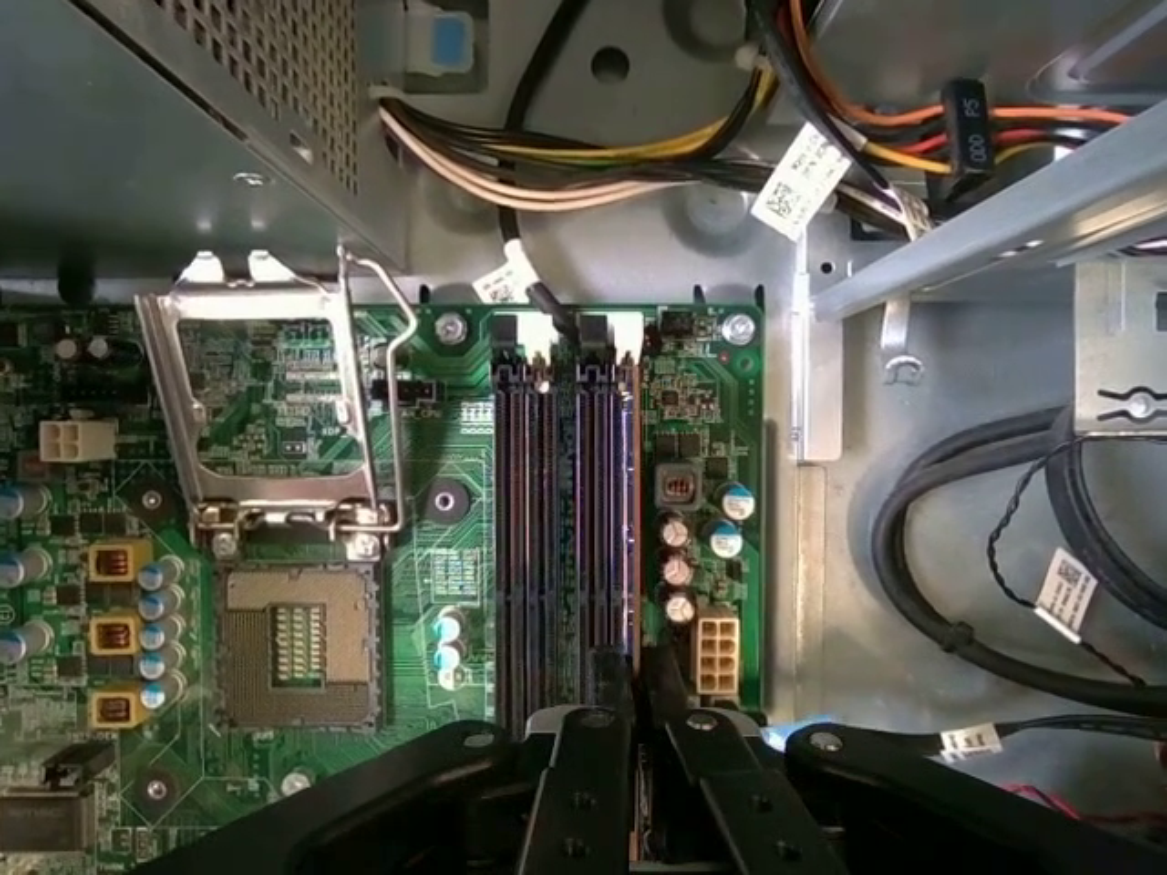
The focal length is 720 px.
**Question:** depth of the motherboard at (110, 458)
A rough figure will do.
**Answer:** 179 millimeters

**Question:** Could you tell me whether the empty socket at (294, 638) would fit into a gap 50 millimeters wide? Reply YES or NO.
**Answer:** YES

